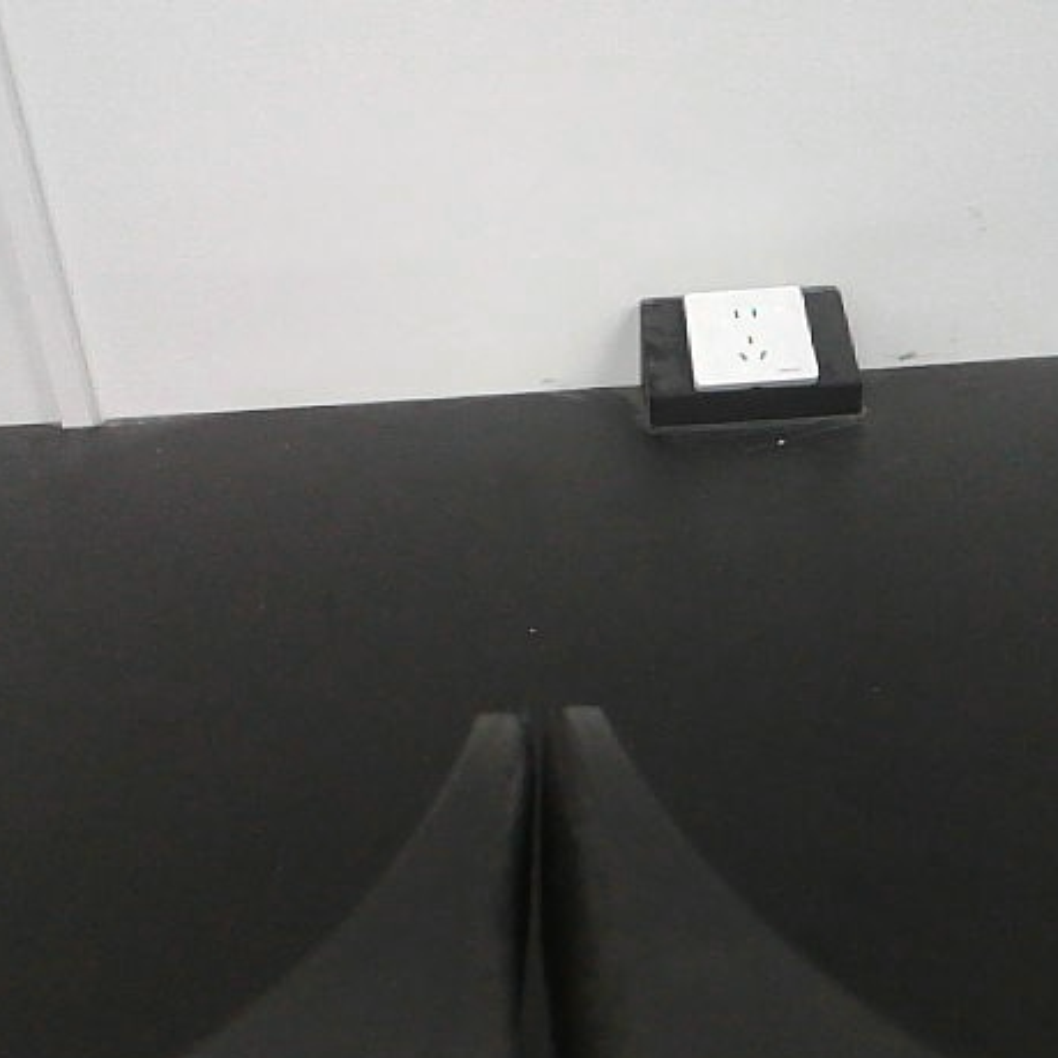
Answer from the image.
> width of the wall socket at pixel (x=750, y=335)? A rough figure will do.
~8 cm
> Estimate how far from the lens the wall socket at pixel (x=750, y=335) is. A rough figure will do.
~80 cm
